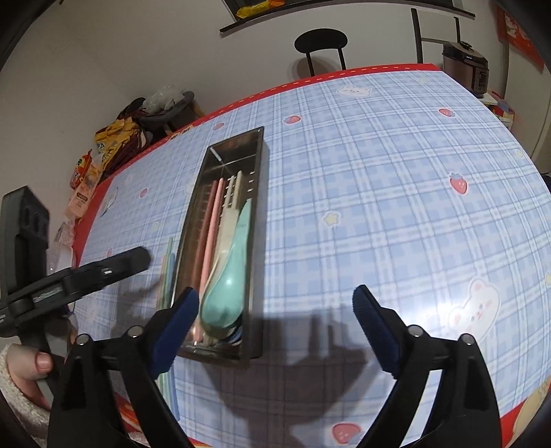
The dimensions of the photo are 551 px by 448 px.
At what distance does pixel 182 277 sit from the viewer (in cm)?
20.7

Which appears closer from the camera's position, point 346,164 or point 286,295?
point 286,295

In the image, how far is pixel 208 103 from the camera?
1089mm

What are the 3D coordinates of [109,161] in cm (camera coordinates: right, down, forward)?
(-72.7, -29.7, 69.0)

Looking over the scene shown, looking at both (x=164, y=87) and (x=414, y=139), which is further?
(x=164, y=87)

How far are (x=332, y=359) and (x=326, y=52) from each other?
1.246 m

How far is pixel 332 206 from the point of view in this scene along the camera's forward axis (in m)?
0.219

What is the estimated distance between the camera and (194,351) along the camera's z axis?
0.520ft

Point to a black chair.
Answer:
(320,45)

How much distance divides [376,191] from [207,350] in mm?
233

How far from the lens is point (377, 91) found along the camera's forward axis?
0.957 ft

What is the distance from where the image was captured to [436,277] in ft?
0.470

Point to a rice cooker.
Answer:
[464,69]

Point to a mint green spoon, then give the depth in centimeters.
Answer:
(228, 275), 18.6 centimeters

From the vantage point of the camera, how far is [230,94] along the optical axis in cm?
105.5

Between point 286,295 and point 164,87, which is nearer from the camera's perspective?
point 286,295

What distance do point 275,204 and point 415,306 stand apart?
0.184 metres

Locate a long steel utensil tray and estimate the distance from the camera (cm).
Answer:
(258, 179), 22.1 cm

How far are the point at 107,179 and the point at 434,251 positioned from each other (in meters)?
0.969

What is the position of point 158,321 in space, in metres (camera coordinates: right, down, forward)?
(-0.050, 0.040, 0.076)

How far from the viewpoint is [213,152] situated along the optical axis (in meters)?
0.302
